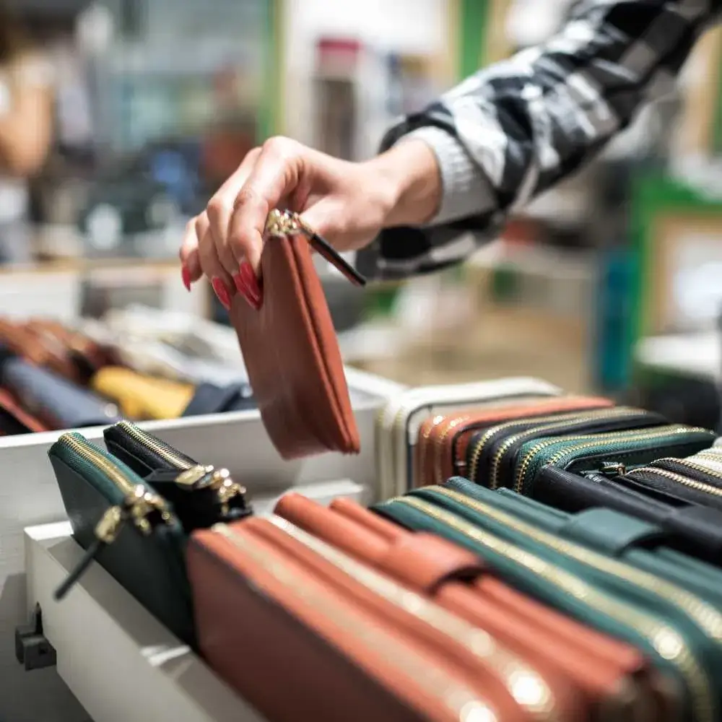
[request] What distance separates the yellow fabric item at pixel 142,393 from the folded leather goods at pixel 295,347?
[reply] approx. 302 mm
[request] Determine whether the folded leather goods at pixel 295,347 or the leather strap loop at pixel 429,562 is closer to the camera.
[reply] the leather strap loop
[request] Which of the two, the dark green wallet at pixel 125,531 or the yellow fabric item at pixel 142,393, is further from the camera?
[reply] the yellow fabric item
